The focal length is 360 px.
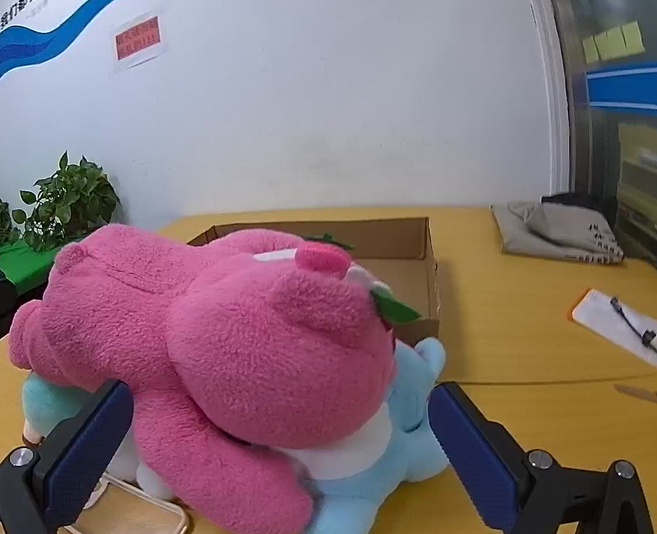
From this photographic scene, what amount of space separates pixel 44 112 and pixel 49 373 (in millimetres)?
1731

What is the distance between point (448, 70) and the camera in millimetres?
894

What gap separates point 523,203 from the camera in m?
0.898

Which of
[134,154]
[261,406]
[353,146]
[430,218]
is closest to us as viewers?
[261,406]

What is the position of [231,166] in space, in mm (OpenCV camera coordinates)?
(-327, -350, 1157)

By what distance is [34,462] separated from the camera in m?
0.051

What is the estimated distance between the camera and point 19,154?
133.2 cm

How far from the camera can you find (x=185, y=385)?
7.44 inches

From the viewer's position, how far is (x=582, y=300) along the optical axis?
0.472 metres

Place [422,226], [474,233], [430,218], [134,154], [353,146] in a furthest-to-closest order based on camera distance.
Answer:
1. [134,154]
2. [353,146]
3. [430,218]
4. [474,233]
5. [422,226]

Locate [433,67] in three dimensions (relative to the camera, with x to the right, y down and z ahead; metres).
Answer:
(0.329, -0.584, 0.901)

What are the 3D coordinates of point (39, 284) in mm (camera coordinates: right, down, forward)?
(-1002, 58, 937)

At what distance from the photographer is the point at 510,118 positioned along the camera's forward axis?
0.908 meters

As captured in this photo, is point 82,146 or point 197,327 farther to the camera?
point 82,146

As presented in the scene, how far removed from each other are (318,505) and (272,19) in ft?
3.931

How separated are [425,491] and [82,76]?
173.6 cm

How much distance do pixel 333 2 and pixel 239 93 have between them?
0.434 metres

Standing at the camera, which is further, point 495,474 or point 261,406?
point 261,406

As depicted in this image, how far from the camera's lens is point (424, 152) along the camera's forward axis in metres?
1.017

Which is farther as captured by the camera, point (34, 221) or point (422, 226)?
point (34, 221)

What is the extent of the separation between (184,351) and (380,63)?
3.361 ft

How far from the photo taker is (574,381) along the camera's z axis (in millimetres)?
325

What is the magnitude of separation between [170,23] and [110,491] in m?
1.358
